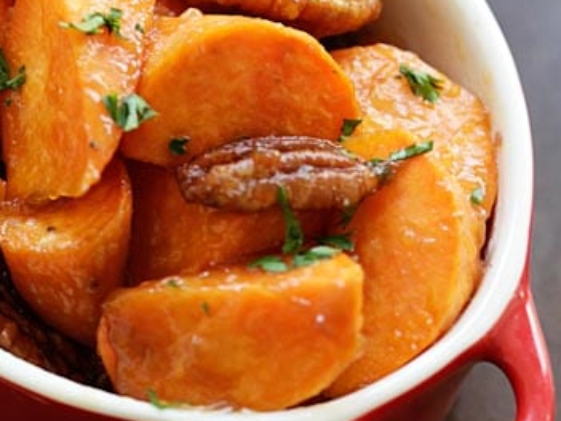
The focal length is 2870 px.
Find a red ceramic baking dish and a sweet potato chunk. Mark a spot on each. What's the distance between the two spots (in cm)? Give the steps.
Red ceramic baking dish: at (16, 392), depth: about 39.7 cm
Sweet potato chunk: at (235, 335), depth: about 38.8 cm
Difference in the image plane: about 3.1 cm
Depth difference = 39.7 - 38.8 = 0.9 cm
Straight-line distance = sqrt(difference in the image plane^2 + depth difference^2) = sqrt(3.1^2 + 0.9^2) = 3.2 cm
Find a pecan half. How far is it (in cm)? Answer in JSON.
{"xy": [277, 170], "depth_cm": 39.8}
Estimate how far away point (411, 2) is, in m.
0.442
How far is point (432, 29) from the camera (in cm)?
43.8
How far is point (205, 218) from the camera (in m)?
0.403
